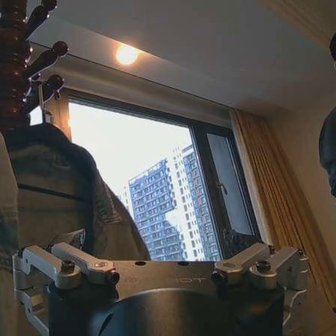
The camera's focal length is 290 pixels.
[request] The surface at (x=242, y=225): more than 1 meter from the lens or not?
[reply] Yes.
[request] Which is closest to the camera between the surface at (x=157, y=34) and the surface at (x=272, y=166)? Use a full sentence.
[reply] Comparing the surface at (x=157, y=34) with the surface at (x=272, y=166), the nearer to the camera is the surface at (x=157, y=34).
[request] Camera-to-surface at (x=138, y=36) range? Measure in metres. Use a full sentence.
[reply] The distance between the lens and the surface at (x=138, y=36) is 1.63 meters.
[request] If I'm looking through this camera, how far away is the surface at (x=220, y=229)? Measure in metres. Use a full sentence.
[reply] In camera coordinates, the surface at (x=220, y=229) has a depth of 2.38 meters.
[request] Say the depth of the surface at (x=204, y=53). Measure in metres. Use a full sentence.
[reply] The photo places the surface at (x=204, y=53) at a depth of 1.85 meters.
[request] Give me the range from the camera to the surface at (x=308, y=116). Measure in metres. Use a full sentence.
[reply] The range from the camera to the surface at (x=308, y=116) is 2.69 meters.
